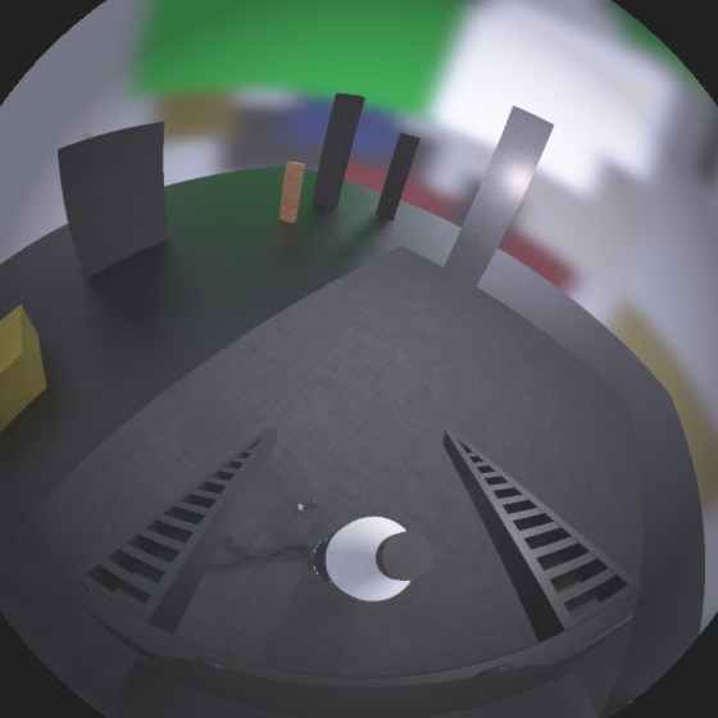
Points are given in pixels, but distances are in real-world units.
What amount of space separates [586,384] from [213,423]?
39.69 inches

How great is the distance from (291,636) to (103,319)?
1756 millimetres

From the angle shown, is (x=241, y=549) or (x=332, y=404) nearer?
(x=241, y=549)

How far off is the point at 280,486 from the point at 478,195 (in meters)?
2.002

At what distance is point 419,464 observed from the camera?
0.387 meters

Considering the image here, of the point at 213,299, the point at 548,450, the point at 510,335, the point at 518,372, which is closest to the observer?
the point at 548,450

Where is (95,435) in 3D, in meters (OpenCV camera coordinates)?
(-1.082, 0.313, 0.716)

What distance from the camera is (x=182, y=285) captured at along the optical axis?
4.667 ft

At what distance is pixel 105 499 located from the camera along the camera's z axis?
21.9cm

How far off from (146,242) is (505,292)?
131.92 inches

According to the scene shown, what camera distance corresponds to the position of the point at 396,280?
2.443ft

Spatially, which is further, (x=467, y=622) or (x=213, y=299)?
(x=213, y=299)

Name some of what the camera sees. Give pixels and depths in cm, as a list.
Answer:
- bottle (359, 558): 14.1 cm

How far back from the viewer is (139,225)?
143.5 cm

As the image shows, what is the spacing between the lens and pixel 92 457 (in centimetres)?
24.5

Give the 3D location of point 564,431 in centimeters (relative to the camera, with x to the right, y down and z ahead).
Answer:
(49.1, 17.3, 50.6)

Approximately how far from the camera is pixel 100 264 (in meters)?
1.302

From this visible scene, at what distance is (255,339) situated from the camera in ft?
1.562
